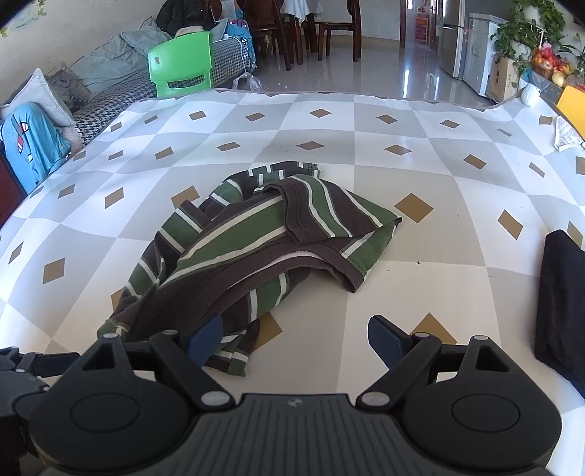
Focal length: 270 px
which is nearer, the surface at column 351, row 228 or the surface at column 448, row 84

The surface at column 351, row 228 is closer to the camera.

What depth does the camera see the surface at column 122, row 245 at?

The depth is 34.3 cm.

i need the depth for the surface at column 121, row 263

About 32.0 cm from the camera.

